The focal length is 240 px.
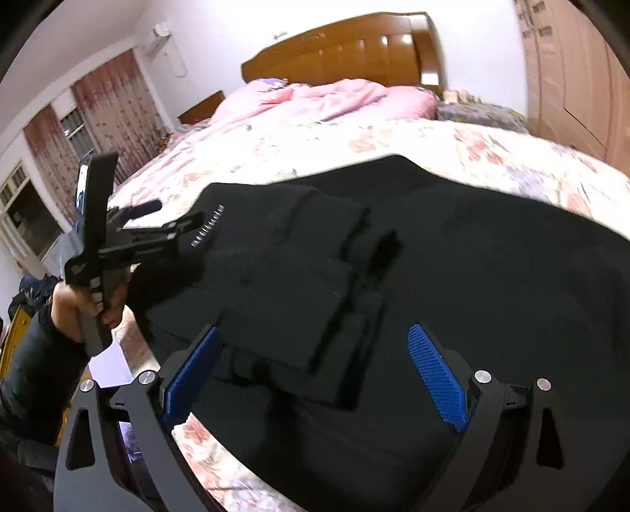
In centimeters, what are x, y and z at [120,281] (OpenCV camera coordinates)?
(-21.5, 2.1, 19.9)

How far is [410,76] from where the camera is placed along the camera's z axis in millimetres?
1093

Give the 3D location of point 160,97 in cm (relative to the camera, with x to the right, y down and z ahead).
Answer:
(-261.5, -274.5, 268.9)

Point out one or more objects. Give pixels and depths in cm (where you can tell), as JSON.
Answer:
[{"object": "cargo pocket", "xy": [315, 307], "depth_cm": 14.1}, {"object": "wooden headboard", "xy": [347, 47]}, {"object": "small white logo", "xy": [208, 227], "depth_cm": 27.1}, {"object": "floral bedspread", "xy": [492, 150], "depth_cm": 25.3}, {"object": "window", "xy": [80, 138]}]

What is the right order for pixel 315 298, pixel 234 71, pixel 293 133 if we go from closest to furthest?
pixel 315 298, pixel 293 133, pixel 234 71

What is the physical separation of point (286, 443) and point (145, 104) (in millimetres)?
4715

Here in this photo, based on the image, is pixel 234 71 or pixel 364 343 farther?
pixel 234 71

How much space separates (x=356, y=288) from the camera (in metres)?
0.157

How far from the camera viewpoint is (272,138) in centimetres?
56.6

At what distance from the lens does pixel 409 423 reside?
0.099 meters

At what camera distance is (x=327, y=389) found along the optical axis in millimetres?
112

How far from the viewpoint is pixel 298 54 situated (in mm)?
1360

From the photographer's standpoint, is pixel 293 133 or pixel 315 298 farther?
pixel 293 133

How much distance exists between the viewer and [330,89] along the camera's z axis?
1.186m

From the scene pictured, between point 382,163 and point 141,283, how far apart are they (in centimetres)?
30.4

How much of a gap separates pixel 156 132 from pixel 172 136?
67.8 centimetres

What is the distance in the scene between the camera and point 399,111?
845 mm

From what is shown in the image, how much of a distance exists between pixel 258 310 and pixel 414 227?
0.460 ft
